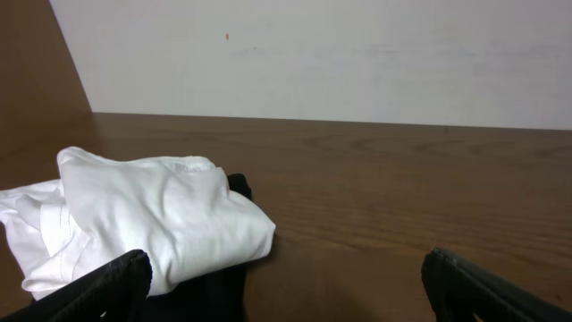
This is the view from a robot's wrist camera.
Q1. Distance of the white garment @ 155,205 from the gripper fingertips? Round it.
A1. Approx. 7 in

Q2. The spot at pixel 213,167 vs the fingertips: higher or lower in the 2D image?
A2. Higher

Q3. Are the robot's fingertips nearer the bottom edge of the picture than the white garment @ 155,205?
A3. Yes

